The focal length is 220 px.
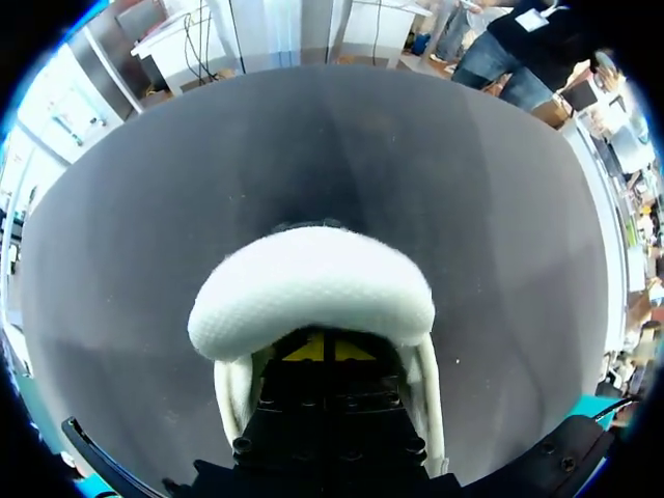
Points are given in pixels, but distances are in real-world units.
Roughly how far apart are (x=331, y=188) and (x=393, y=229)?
0.056m

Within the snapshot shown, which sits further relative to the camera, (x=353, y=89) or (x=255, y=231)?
(x=353, y=89)

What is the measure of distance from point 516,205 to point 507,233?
0.046m

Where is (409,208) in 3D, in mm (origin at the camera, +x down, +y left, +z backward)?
(-36, -62, -164)

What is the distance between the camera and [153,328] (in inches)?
5.09

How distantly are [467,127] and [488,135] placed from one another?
0.122 feet

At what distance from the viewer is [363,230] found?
157mm

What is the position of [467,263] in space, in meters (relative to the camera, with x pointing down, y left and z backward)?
(0.008, -0.115, -0.160)

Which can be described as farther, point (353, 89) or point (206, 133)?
point (353, 89)

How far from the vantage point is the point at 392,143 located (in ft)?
0.573

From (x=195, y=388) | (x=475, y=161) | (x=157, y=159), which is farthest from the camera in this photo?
(x=475, y=161)

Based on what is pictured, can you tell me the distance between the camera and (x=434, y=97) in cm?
19.8

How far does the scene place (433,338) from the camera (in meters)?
0.146

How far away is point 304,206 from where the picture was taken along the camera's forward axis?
157 mm

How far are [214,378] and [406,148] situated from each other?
9.80 inches

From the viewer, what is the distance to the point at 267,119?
170mm

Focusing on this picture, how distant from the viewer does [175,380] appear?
124 millimetres

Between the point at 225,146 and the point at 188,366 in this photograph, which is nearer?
the point at 188,366

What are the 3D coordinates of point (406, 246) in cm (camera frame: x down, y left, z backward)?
(-0.6, -5.7, -15.8)

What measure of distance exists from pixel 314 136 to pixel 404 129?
88mm

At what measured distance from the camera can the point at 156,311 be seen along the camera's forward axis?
5.21 inches

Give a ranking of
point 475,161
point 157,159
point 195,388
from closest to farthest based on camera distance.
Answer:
point 195,388 → point 157,159 → point 475,161

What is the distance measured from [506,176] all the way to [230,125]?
305 mm
